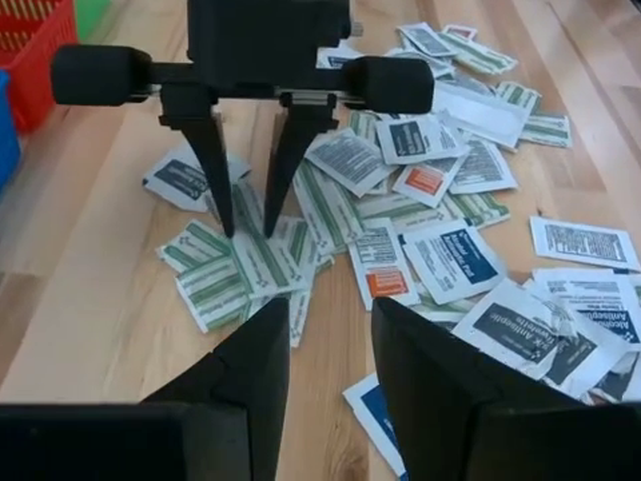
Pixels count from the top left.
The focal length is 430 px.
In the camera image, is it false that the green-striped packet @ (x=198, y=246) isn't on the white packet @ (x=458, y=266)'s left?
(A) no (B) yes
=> (B)
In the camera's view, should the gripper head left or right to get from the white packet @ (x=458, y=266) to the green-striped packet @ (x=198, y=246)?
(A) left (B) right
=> (A)
